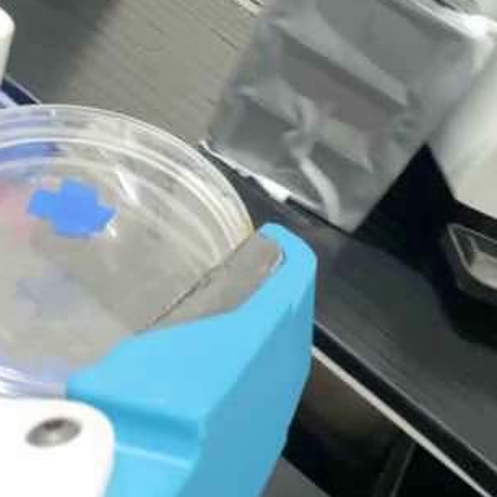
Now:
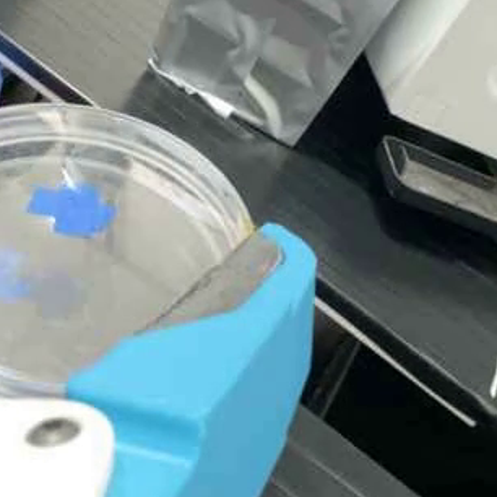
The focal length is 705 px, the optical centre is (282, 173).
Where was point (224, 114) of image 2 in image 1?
[279, 198]
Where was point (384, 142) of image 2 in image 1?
[450, 231]
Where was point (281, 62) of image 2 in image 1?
[341, 145]
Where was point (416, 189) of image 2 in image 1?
[485, 282]
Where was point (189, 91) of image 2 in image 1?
[242, 174]
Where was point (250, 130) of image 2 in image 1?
[306, 215]
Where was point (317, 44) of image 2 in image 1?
[379, 127]
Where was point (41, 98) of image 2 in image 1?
hidden
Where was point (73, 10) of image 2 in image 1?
[124, 89]
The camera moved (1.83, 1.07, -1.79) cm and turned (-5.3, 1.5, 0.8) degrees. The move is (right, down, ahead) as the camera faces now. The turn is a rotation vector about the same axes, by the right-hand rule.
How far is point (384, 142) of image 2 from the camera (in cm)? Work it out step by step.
Match in image 1: (450, 231)
Lens distortion: small
With the camera's turn undone = (450, 231) rotated by (5.3, -1.5, -0.8) degrees = (430, 163)
Shift in x = 430 - 384 = 46 px
Pixels from centre = 430 - 282 = 148 px
Depth = (focal length · move right - pixels from centre · move ahead) / shift = (705 · 1.83 - 148 · (-1.79)) / 46 = (1290.15 - (-264.92)) / 46 = 1555.07 / 46 = 33.8 cm
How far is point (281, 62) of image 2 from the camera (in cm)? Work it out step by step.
Match in image 1: (341, 145)
Lens distortion: small
With the camera's turn undone = (341, 145) rotated by (5.3, -1.5, -0.8) degrees = (322, 79)
Shift in x = 322 - 281 = 41 px
Pixels from centre = 322 - 282 = 40 px
Depth = (focal length · move right - pixels from centre · move ahead) / shift = (705 · 1.83 - 40 · (-1.79)) / 41 = (1290.15 - (-71.6)) / 41 = 1361.75 / 41 = 33.2 cm
